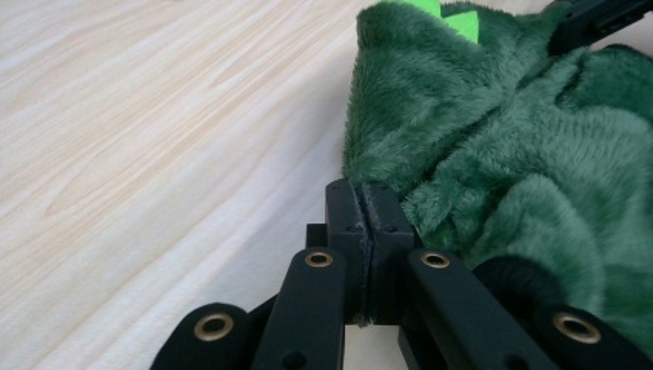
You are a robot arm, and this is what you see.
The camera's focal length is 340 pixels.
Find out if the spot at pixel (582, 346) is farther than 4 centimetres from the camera Yep
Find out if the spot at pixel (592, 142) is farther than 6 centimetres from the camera Yep
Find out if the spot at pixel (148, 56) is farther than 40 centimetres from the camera Nope
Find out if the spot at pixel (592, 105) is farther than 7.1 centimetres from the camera Yep
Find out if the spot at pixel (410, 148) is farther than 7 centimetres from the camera Yep
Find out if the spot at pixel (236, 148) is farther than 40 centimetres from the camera Nope
